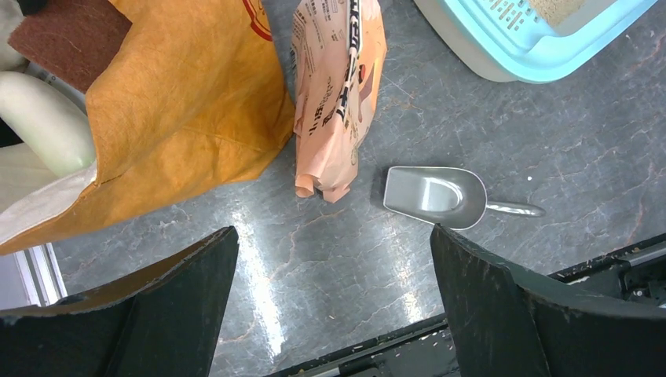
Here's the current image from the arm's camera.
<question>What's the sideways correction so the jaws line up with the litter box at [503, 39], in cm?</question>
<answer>Right by 19.1 centimeters.</answer>
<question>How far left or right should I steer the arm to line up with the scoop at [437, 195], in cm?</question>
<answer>Right by 14.3 centimeters.</answer>
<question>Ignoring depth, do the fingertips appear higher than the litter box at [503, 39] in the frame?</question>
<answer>No.</answer>
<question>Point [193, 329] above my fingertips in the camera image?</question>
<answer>No.</answer>
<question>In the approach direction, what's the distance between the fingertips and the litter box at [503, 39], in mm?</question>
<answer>Approximately 296 millimeters.</answer>
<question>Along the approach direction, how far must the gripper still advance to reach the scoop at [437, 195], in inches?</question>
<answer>Approximately 8.5 inches.</answer>
